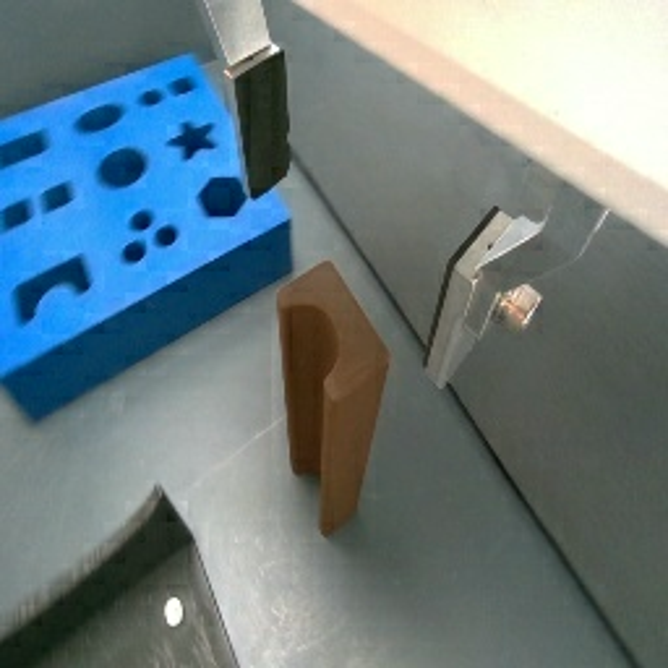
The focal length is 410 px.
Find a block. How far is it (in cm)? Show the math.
Location: (129, 223)
Edge pixels: (37, 110), (171, 340)
Apparent size = √((171 − 37)² + (340 − 110)²) = 266 px
Physical size ≈ 23.2 cm
Depth = focal length × physical size ÷ apparent size = 410 × 23.2 ÷ 266 = 35.8 cm
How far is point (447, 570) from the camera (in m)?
0.271
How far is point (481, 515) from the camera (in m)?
0.288
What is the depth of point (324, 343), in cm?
18.7
